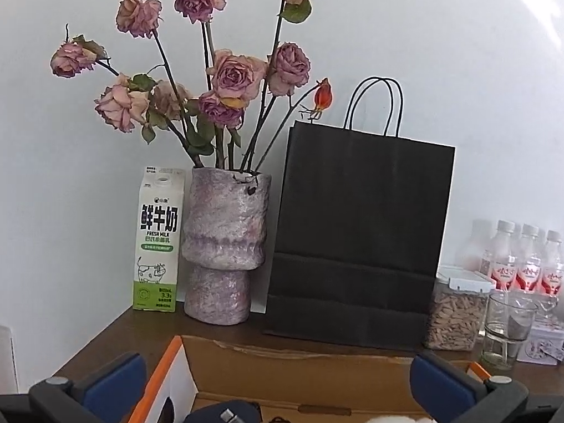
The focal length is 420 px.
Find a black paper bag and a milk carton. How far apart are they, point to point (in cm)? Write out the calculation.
Black paper bag: at (360, 237), depth ~ 61.0 cm
Milk carton: at (159, 240), depth ~ 63.6 cm
Gap across the image ~ 30.8 cm
Depth gap = 63.6 - 61.0 = 2.6 cm
Total distance = sqrt(gap across the image**2 + depth gap**2) = sqrt(30.8**2 + 2.6**2) = 30.9 cm
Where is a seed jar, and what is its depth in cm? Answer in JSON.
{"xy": [457, 309], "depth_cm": 62.1}
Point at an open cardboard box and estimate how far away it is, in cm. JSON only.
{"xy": [299, 370], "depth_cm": 41.8}
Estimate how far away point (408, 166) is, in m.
0.588
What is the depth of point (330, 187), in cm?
60.5
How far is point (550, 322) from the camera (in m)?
0.633
